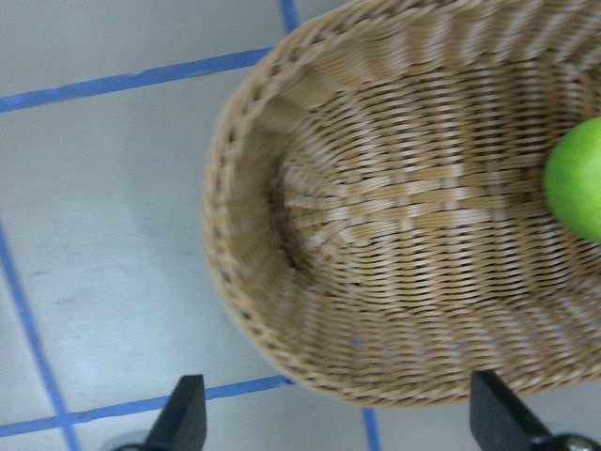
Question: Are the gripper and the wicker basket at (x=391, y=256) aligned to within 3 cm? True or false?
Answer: False

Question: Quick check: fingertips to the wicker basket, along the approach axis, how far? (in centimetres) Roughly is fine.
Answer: 15

